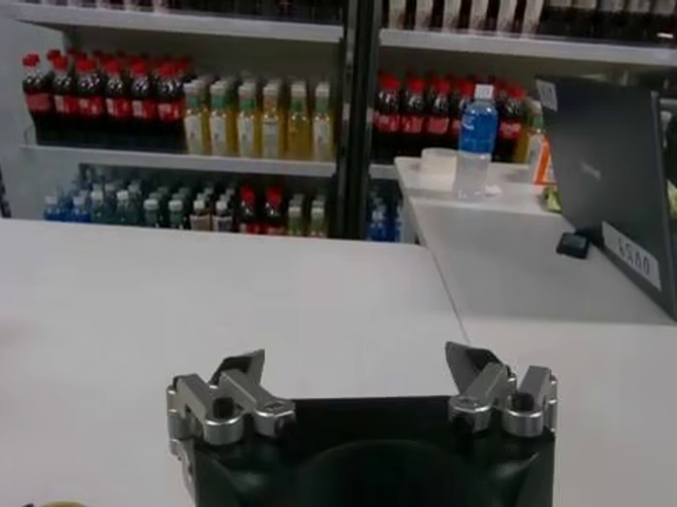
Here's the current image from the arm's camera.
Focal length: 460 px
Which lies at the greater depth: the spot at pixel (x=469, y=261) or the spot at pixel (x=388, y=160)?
Ranking the spot at pixel (x=469, y=261) and the spot at pixel (x=388, y=160) by depth, the farther comes out as the spot at pixel (x=388, y=160).
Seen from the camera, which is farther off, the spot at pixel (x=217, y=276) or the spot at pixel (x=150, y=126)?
Of the spot at pixel (x=217, y=276) and the spot at pixel (x=150, y=126), the more distant from the viewpoint is the spot at pixel (x=150, y=126).
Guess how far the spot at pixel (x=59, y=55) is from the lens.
From the viewpoint of this photo, the spot at pixel (x=59, y=55) is 1.30 m away.
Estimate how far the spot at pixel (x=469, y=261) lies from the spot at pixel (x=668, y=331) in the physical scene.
The straight-line distance between the spot at pixel (x=668, y=331) and the spot at pixel (x=469, y=261) is 0.23 m.
